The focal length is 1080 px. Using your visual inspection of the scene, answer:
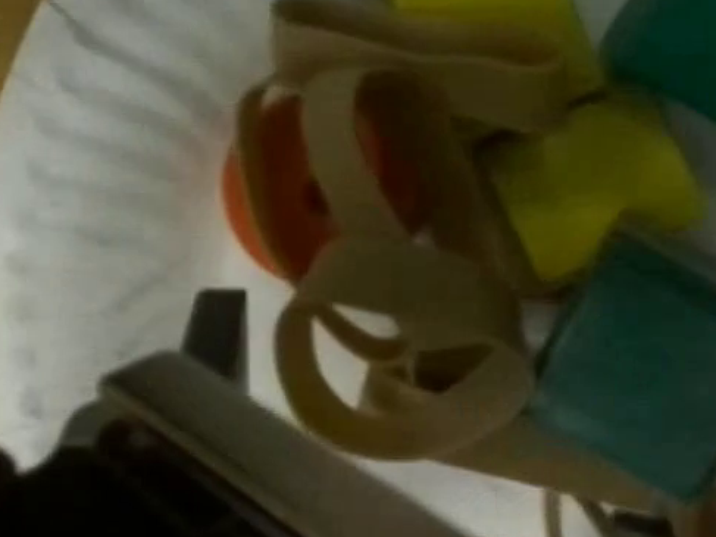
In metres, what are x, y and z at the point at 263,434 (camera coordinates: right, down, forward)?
(-0.009, 0.016, 0.107)

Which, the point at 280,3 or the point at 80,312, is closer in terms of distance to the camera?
the point at 280,3

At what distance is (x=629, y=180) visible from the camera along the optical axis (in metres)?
0.18

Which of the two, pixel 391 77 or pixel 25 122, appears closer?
pixel 391 77

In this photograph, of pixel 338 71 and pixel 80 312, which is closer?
pixel 338 71

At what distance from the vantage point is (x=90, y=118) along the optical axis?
0.643ft

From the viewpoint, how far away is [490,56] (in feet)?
0.57

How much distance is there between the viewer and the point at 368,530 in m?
0.09

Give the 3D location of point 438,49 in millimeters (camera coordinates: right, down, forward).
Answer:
(13, -36, 174)

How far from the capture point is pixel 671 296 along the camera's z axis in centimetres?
16.5

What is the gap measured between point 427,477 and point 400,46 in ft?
0.29

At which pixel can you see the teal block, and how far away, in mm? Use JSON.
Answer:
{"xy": [669, 368], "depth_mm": 167}

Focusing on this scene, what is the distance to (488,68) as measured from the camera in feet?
0.56

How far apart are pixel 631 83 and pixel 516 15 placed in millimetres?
22

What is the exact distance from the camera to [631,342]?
16.7 centimetres

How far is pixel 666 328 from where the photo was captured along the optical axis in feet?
0.55

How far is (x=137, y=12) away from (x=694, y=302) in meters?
0.11
